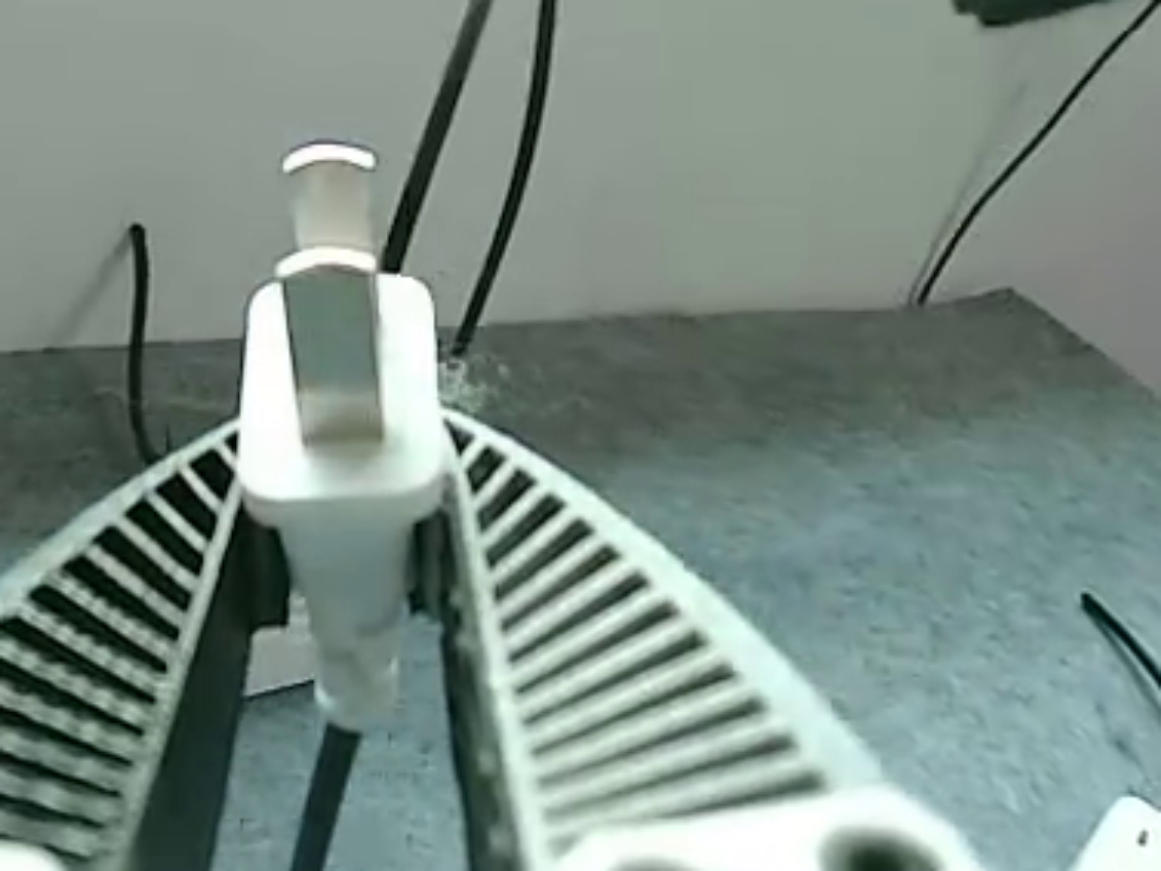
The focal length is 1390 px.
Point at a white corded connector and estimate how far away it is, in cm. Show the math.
Pixel: (343, 441)
Opposite edges: (238, 437), (448, 437)
Apparent span = 448 − 238 = 210 px
True span ≈ 1.8 cm
Depth = focal length × true span / apparent span = 1390 × 1.8 / 210 = 11.9 cm
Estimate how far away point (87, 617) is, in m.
0.100
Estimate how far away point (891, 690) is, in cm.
40.6
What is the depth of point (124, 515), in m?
0.112
